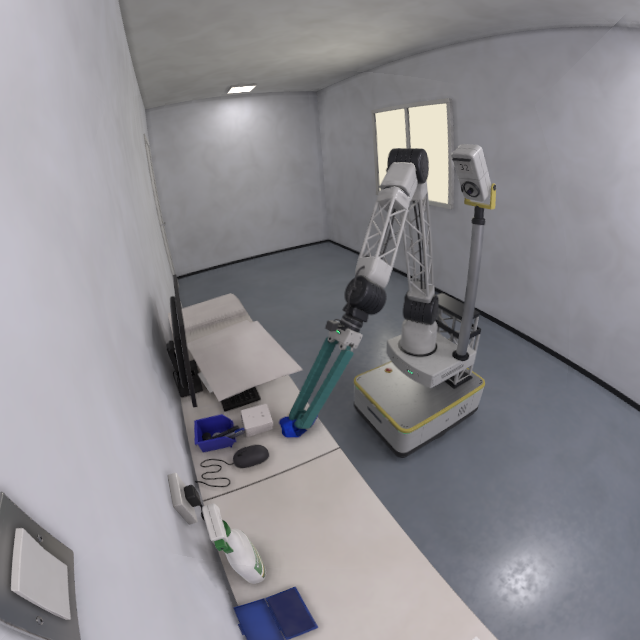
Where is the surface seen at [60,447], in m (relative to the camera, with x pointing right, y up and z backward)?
(-0.245, -0.121, -0.212)

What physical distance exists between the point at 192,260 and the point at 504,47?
4.643 meters

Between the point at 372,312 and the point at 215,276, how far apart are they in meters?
3.928

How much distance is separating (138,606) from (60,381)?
0.252 metres

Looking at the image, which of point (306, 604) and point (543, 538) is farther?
point (543, 538)

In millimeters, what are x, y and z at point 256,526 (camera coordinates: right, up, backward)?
(-154, -502, -650)

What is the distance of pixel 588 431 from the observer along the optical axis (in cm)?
145.9

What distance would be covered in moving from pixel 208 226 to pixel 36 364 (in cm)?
460.7

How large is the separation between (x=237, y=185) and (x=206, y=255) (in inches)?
45.41

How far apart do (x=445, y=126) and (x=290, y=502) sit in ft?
10.222

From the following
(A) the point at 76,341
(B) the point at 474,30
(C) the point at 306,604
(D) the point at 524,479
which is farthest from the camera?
(B) the point at 474,30

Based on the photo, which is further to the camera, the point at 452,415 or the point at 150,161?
the point at 150,161

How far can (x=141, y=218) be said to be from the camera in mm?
1424

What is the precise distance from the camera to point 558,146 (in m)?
1.582

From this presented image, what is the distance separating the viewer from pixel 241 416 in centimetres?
96.2

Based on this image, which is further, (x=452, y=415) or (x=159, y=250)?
(x=159, y=250)

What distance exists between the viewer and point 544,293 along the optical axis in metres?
2.127

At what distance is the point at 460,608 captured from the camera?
41.5cm

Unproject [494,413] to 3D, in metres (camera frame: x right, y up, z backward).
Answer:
(1.128, -0.604, -1.781)

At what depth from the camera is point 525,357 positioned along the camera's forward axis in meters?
2.213

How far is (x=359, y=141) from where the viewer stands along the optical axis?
12.136 feet

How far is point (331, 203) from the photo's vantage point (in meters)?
4.906

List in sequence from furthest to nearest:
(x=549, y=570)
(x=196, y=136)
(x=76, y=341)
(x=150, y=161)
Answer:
1. (x=196, y=136)
2. (x=150, y=161)
3. (x=549, y=570)
4. (x=76, y=341)
